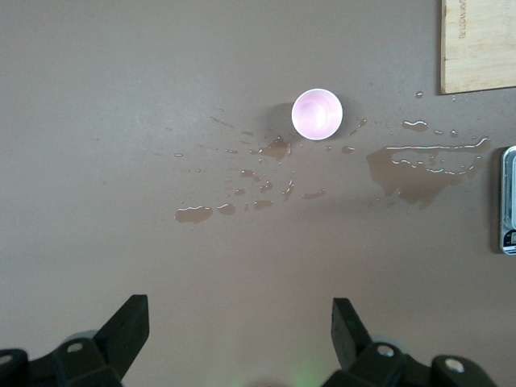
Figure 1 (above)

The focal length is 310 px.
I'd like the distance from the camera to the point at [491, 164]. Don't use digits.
five hundred sixty-five millimetres

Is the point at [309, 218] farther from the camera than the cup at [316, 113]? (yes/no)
yes

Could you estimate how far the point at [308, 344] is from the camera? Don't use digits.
six hundred fifty-four millimetres

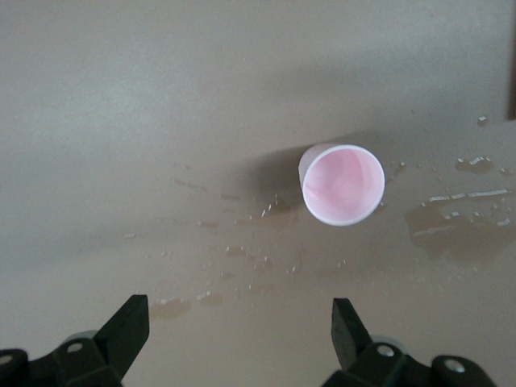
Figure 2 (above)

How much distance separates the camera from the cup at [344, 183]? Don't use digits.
three hundred sixty-three millimetres

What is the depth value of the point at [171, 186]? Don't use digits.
three hundred sixty-seven millimetres

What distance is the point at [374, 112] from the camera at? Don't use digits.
three hundred fifty-three millimetres

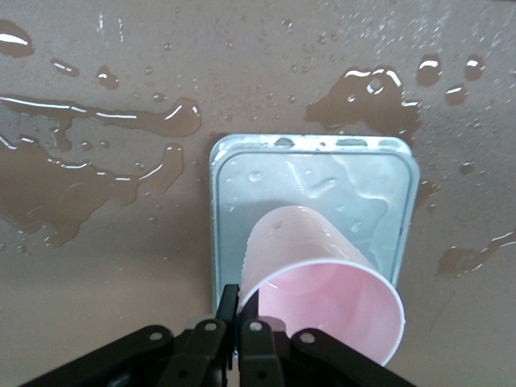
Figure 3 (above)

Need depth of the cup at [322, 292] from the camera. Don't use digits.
one hundred ninety-six millimetres

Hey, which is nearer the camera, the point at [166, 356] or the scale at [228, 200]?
the point at [166, 356]

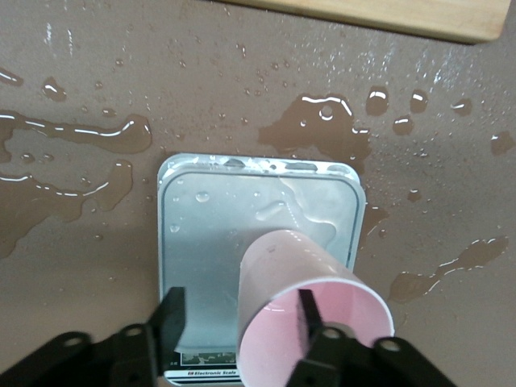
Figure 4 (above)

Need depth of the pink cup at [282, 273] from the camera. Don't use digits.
one hundred fifty-one millimetres

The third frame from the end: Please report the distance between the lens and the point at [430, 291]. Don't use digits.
four hundred thirty-seven millimetres

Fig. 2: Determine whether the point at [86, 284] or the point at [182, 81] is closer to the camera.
the point at [182, 81]

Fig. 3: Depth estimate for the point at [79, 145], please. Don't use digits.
two hundred thirty millimetres

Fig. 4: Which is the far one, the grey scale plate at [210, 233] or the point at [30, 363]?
the grey scale plate at [210, 233]

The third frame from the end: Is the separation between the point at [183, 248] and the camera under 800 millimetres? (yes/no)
yes

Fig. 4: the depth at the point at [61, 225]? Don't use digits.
two hundred thirty-six millimetres

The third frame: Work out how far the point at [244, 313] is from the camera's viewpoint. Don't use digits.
one hundred thirty-four millimetres

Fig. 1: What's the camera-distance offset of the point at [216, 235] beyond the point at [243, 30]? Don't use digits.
eighty millimetres

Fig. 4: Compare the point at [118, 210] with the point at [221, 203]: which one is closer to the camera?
the point at [221, 203]

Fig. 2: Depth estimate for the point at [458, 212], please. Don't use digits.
four hundred millimetres

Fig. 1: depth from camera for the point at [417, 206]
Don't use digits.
five hundred eighty-six millimetres

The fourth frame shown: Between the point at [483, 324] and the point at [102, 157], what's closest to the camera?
the point at [102, 157]

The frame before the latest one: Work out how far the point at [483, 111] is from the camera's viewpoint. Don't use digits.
two hundred thirty-seven millimetres

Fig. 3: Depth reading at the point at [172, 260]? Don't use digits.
two hundred sixty-eight millimetres

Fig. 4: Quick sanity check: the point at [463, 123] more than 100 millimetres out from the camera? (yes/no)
yes

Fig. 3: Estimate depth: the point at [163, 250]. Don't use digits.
two hundred sixty-four millimetres

